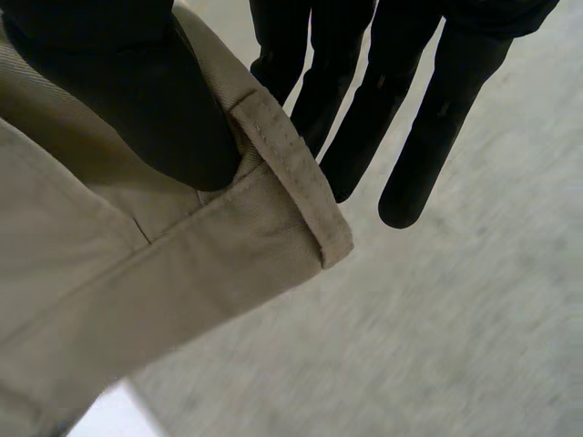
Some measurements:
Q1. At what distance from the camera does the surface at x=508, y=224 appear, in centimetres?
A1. 52.9 centimetres

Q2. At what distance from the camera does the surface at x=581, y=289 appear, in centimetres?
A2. 49.3 centimetres

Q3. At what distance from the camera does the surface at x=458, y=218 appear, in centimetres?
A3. 55.0 centimetres

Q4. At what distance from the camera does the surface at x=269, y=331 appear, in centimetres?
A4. 59.3 centimetres

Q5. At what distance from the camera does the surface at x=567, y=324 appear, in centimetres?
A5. 49.0 centimetres

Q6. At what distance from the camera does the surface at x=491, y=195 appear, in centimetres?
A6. 54.3 centimetres

